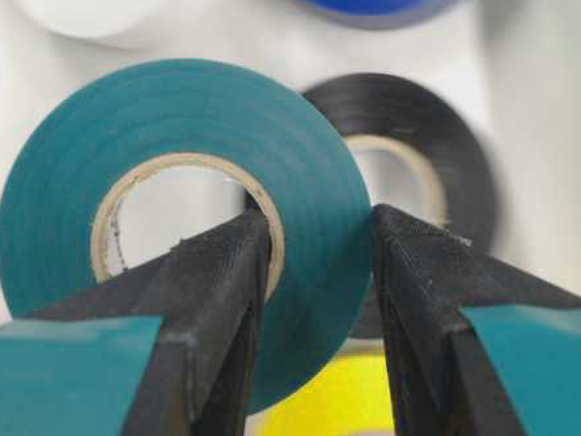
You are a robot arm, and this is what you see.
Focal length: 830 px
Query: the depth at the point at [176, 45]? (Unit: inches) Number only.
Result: 9.6
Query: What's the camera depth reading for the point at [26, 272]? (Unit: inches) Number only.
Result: 5.6
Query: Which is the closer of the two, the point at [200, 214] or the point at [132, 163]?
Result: point at [132, 163]
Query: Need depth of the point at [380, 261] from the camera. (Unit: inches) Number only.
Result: 5.4
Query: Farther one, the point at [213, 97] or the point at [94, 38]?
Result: point at [94, 38]
